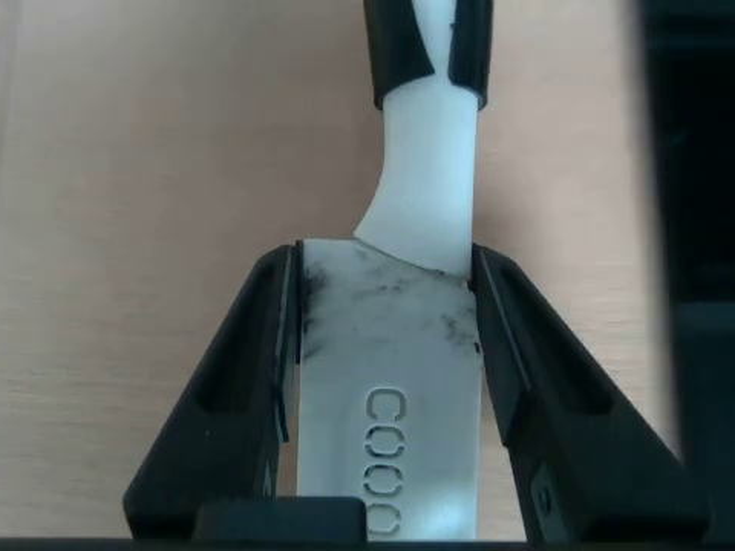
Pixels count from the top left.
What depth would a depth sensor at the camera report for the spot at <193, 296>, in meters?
Around 0.172 meters
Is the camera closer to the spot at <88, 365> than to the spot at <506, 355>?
No
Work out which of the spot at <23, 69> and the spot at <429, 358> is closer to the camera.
The spot at <429, 358>
